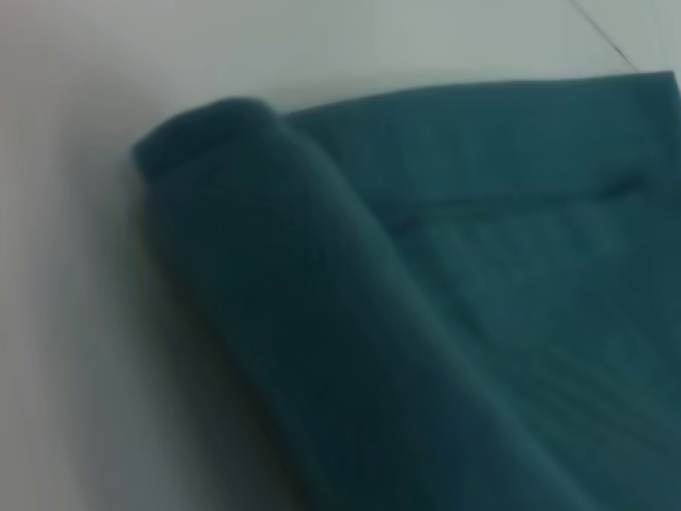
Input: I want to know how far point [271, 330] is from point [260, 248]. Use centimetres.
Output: 1.3 cm
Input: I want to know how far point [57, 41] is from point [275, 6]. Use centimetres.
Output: 6.0 cm
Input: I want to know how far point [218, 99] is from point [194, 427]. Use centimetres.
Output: 6.2 cm
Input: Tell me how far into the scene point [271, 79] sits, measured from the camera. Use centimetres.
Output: 21.8 cm
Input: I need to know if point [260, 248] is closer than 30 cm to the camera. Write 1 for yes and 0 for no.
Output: 1
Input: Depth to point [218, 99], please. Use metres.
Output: 0.204 m
